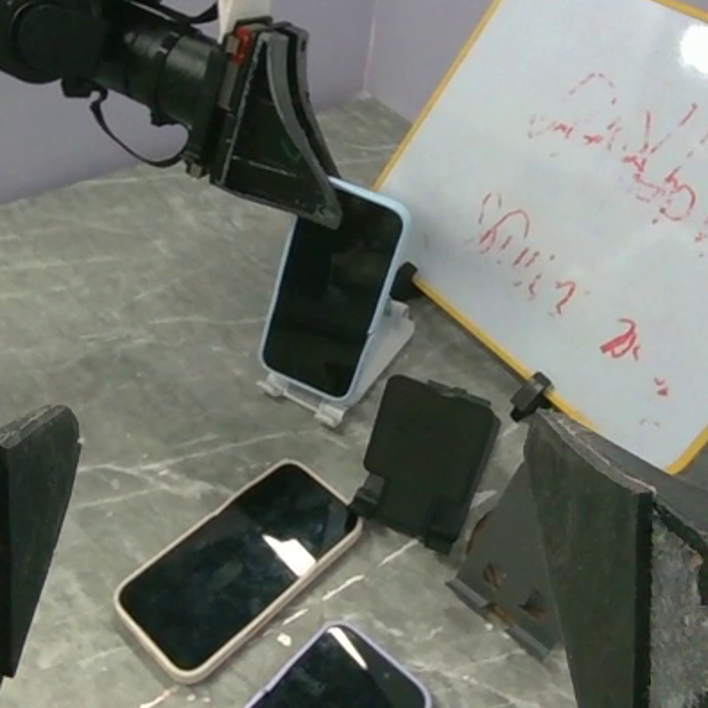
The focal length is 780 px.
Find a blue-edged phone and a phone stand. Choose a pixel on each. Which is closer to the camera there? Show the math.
Blue-edged phone: pixel (341, 262), depth ≈ 51.6 cm
Phone stand: pixel (314, 398), depth ≈ 58.1 cm
Compare the depths: 51.6 < 58.1
Answer: blue-edged phone
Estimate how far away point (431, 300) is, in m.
0.68
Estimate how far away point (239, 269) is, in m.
0.70
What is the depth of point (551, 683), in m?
0.44
